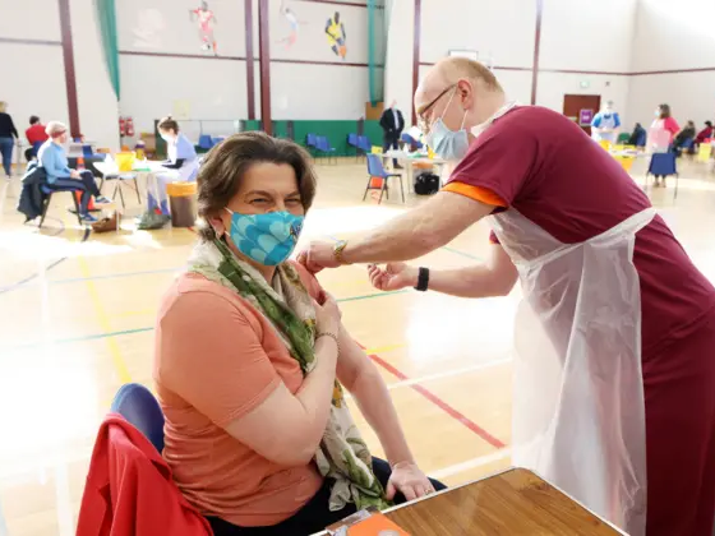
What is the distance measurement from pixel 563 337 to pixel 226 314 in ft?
3.27

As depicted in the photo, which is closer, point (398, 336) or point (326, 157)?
point (398, 336)

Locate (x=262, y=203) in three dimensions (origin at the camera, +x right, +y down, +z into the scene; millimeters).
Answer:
(-224, -152, 1420)

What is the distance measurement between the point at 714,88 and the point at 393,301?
62.3ft

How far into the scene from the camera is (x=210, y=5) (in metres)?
16.0

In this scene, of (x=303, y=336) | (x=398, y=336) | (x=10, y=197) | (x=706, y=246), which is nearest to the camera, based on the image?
(x=303, y=336)

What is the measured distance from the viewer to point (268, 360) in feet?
3.99

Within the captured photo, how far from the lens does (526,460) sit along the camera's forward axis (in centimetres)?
185

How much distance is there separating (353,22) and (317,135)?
373 cm

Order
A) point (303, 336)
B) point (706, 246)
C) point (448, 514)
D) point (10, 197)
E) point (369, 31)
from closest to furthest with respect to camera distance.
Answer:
point (448, 514)
point (303, 336)
point (706, 246)
point (10, 197)
point (369, 31)

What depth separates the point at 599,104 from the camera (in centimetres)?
2192

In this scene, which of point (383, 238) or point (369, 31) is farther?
point (369, 31)

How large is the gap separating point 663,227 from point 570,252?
0.92 ft

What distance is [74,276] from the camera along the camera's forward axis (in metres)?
5.70

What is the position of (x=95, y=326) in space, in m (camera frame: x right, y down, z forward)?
(-1.91, 0.42, 4.40)

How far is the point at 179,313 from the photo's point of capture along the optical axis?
1161 mm

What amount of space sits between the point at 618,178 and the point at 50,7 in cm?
1612

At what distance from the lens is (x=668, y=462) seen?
161 cm

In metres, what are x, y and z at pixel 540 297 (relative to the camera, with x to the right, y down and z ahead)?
(0.53, 0.09, 1.72)

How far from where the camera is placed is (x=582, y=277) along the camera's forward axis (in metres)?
1.57

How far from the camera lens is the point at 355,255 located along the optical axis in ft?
5.16

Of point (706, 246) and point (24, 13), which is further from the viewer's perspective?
point (24, 13)

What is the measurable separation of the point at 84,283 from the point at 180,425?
15.4 ft
